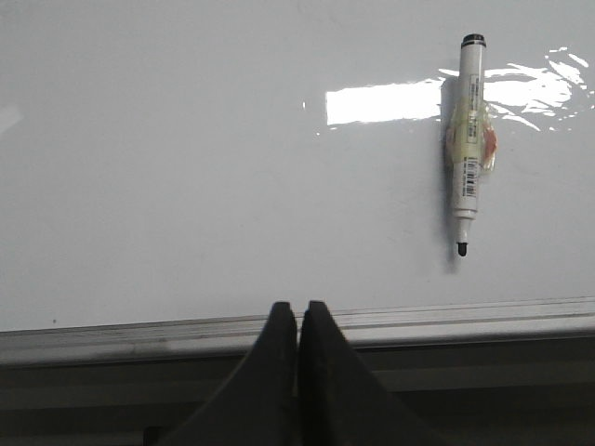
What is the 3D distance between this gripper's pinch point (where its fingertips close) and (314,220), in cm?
17.2

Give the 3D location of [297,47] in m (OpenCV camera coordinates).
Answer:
(0.000, -0.109, 0.320)

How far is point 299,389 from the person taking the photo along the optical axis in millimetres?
102

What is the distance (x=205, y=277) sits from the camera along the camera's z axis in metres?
0.28

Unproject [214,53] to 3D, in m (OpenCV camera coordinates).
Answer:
(-0.058, -0.105, 0.320)

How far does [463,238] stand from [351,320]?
0.08m

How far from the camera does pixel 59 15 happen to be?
13.06 inches

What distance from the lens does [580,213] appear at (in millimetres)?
285

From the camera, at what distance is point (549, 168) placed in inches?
11.53

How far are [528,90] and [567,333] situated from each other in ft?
0.51

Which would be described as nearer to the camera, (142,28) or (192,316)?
(192,316)

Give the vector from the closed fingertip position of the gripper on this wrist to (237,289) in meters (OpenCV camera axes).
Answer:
(-0.036, 0.018, 0.160)

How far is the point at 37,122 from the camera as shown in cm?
31.0

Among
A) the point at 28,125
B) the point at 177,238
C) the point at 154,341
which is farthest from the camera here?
the point at 28,125

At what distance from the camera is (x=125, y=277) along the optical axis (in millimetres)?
280

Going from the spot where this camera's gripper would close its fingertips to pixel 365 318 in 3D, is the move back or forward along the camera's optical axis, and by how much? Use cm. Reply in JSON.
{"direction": "forward", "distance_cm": 15.1}

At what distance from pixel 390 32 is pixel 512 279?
0.595 feet

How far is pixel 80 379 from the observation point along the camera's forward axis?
0.857 ft

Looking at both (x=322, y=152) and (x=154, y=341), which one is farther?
(x=322, y=152)

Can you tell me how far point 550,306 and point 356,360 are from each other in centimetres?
23.0

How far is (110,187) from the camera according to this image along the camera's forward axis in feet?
0.97

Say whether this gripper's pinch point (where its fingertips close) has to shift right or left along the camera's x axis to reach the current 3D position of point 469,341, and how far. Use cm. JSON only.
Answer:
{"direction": "right", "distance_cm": 9.7}

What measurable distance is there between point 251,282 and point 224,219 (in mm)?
43

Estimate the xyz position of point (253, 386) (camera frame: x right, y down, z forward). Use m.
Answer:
(-0.007, 0.030, 0.076)

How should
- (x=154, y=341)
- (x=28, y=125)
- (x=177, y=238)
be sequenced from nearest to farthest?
1. (x=154, y=341)
2. (x=177, y=238)
3. (x=28, y=125)

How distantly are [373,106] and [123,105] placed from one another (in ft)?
0.55
